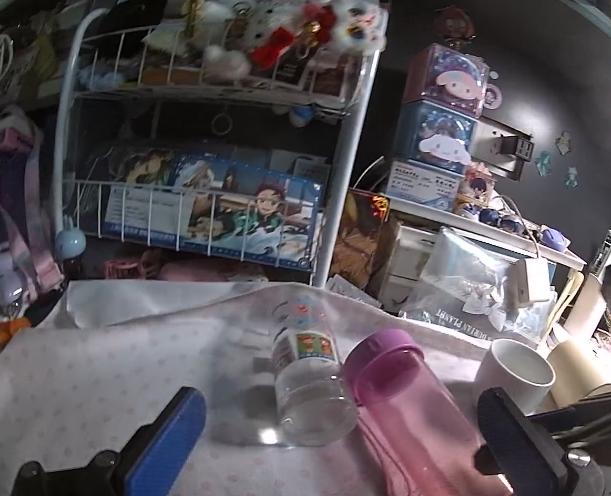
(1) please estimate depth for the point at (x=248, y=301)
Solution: The camera is 33.2 cm from the point at (x=248, y=301).
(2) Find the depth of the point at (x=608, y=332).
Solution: Depth: 39.3 cm.
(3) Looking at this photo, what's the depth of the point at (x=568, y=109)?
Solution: Approximately 44.7 cm.
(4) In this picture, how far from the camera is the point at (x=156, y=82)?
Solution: Approximately 29.0 cm.
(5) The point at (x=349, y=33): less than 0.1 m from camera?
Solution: Nope.
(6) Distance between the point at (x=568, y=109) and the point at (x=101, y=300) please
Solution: They're about 82.9 cm apart.
